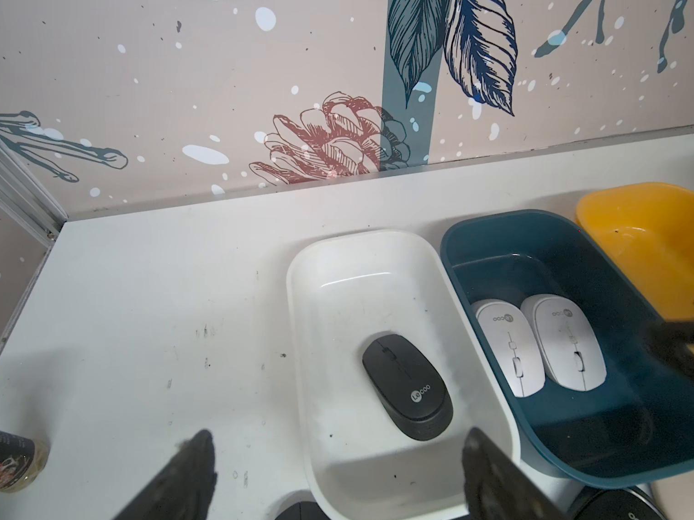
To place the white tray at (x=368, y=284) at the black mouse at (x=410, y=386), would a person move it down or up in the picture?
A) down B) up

A

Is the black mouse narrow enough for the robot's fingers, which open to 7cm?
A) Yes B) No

A

